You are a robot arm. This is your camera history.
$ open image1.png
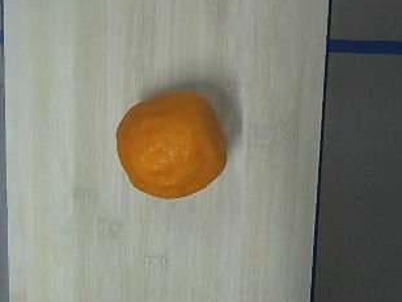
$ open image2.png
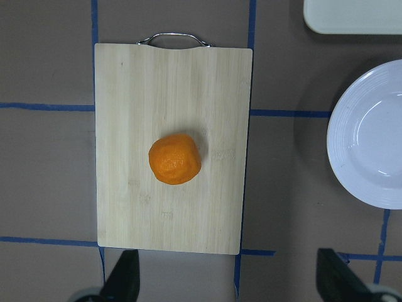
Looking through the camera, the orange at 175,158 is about 40.3cm away.
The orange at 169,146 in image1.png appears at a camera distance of 40.1cm.
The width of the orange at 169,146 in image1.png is 7.4cm.
